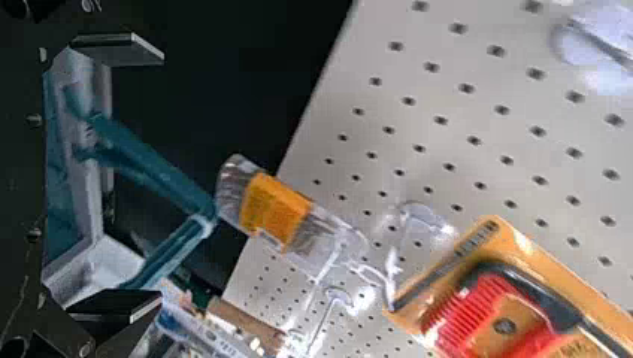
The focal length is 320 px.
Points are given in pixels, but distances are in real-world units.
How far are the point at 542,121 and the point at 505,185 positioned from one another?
0.056 m

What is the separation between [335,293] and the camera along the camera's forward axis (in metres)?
0.395

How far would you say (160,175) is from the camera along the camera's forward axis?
21.7cm

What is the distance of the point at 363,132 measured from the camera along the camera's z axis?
27.3 cm

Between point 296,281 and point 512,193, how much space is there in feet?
0.900

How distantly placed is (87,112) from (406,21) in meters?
0.222

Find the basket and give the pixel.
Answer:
(96, 157)

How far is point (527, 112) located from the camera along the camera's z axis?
0.220 meters

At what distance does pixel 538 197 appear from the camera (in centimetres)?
24.8

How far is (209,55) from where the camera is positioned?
0.325 metres

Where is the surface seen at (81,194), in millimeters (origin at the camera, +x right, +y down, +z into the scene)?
(-196, 14, 266)

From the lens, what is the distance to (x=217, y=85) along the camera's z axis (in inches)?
13.42

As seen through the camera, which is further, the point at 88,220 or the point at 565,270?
the point at 88,220

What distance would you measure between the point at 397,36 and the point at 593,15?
0.357 feet

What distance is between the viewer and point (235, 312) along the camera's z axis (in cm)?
33.8

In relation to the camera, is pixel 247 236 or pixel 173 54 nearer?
pixel 173 54

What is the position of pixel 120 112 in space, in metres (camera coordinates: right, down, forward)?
(-0.266, -0.089, 0.434)
